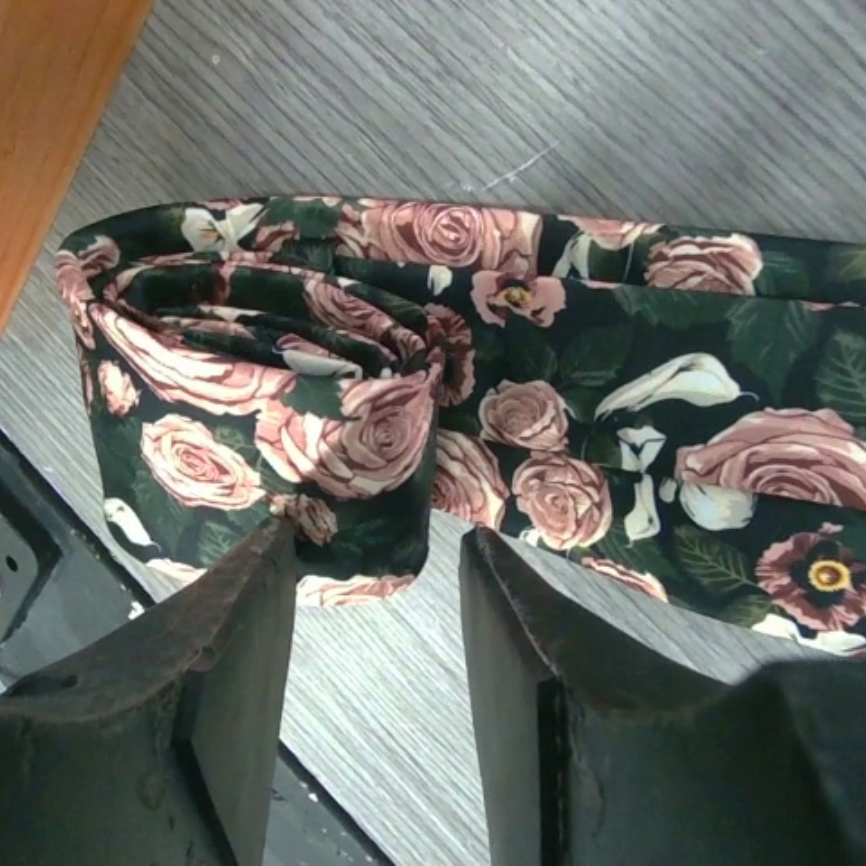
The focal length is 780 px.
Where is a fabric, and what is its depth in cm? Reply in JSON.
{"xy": [823, 433], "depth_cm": 12.7}
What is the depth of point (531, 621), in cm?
9.1
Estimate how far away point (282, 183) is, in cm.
17.0
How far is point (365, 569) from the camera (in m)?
0.14
